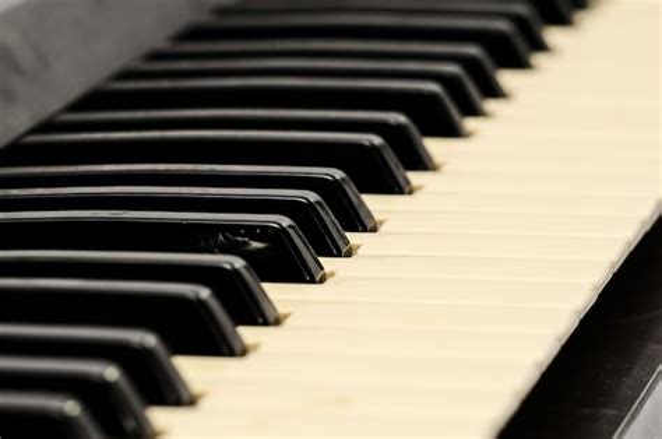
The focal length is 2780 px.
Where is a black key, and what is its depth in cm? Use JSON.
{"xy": [224, 150], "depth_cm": 54.0}
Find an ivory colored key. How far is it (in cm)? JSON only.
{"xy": [440, 291], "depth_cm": 46.9}
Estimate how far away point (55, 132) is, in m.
0.566
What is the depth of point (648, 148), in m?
0.555
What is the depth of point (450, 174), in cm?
54.4
